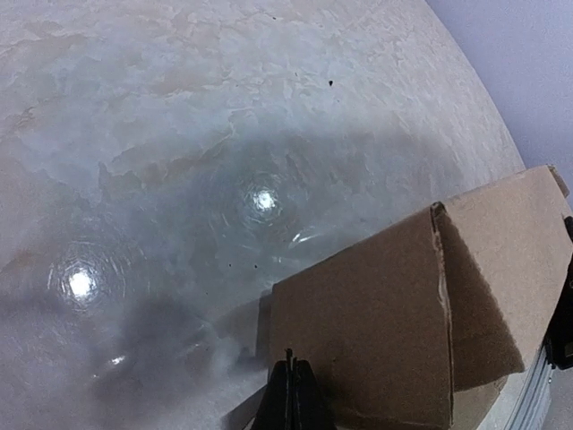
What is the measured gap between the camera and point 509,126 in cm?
53.3

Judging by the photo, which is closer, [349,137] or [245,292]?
[245,292]

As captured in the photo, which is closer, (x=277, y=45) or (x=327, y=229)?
(x=327, y=229)

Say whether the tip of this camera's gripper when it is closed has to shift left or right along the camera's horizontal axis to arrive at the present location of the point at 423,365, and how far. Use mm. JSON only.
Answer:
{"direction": "right", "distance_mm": 31}

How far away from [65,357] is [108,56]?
0.17 meters

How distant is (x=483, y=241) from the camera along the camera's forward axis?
0.228ft

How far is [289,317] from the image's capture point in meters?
0.12

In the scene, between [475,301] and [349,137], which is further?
[349,137]

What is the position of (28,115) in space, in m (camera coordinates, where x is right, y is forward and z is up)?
(-0.136, 0.121, 0.053)

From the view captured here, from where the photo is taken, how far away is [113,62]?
0.15 m

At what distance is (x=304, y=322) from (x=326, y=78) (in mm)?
201

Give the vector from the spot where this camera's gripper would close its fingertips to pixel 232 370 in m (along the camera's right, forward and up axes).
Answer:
(-0.028, 0.047, -0.025)

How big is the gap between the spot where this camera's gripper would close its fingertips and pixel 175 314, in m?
0.07

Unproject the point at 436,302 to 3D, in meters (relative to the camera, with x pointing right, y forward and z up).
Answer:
(0.034, 0.066, -0.020)

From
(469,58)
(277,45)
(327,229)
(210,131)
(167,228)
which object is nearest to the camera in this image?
(167,228)

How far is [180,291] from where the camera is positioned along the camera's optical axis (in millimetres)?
141

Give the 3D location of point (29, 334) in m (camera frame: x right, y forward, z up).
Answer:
(-0.112, 0.099, -0.052)

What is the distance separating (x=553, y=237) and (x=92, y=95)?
0.782 feet

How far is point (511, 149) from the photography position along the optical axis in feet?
1.53

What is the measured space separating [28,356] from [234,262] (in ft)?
0.37

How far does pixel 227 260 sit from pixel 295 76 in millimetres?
149

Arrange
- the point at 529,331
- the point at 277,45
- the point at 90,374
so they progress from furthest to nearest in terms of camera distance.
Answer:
the point at 277,45, the point at 90,374, the point at 529,331

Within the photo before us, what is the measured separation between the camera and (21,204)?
112mm

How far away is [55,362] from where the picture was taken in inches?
3.99

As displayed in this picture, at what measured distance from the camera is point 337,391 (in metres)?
0.09

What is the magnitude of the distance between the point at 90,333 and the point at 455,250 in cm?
14.1

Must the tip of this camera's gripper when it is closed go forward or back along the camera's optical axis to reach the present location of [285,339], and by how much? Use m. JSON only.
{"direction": "forward", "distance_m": 0.028}
